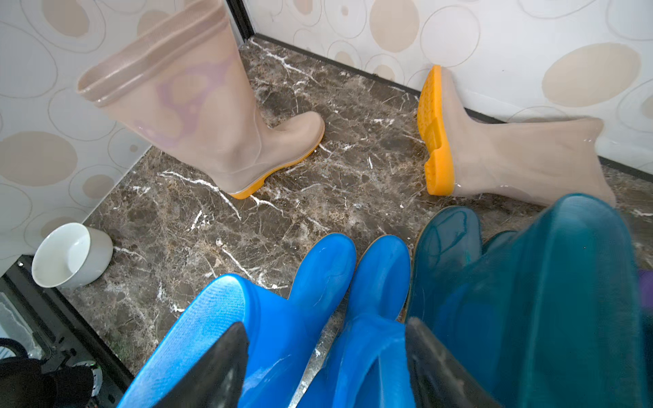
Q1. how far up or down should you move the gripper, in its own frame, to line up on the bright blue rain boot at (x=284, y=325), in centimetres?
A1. Down 8.6 cm.

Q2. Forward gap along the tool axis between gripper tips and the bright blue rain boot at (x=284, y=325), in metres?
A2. 0.068 m.

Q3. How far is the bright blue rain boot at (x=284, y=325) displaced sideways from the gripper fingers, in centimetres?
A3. Left 3.6 cm.

